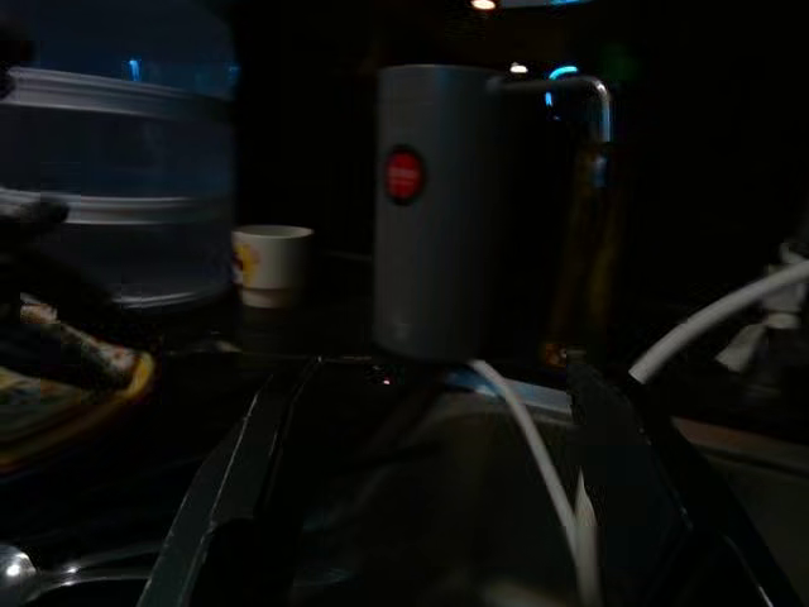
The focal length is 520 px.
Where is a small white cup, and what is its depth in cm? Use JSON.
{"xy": [271, 253], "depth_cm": 54.1}
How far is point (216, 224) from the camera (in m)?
0.56
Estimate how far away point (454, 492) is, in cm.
42.2
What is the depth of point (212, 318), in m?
0.52
